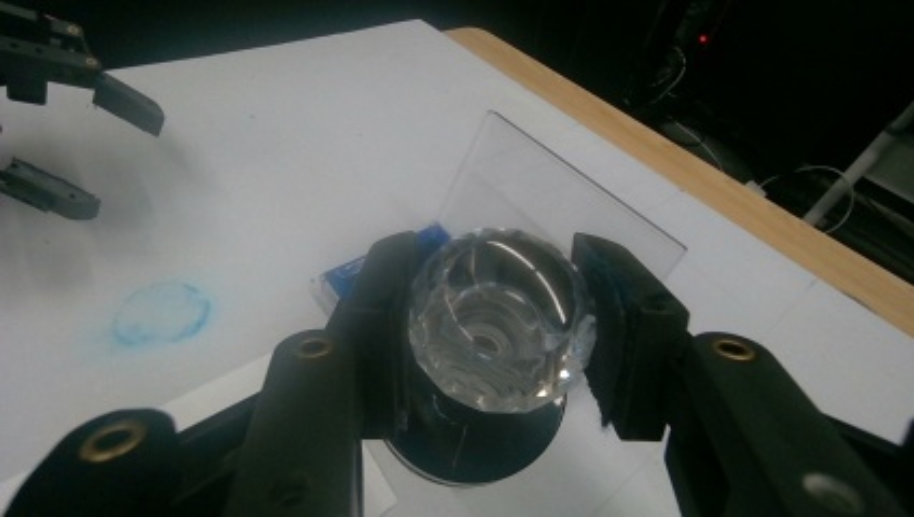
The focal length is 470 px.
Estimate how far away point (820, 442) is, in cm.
5.2
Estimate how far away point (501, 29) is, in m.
1.39
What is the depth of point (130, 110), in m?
0.29
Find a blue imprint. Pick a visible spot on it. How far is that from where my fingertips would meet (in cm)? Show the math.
Where the fingertips would meet: at (493, 285), depth ≈ 11.2 cm
Blue imprint: at (162, 315), depth ≈ 26.0 cm
Ahead = object depth - fingertip depth = 26.0 - 11.2 = 14.8 cm
Right of the fingertips ≈ -17.3 cm
Down from the fingertips ≈ 2.6 cm
Distance = √(ahead² + right² + down²) = √(14.8² + (-17.3)² + 2.6²) = 22.9 cm
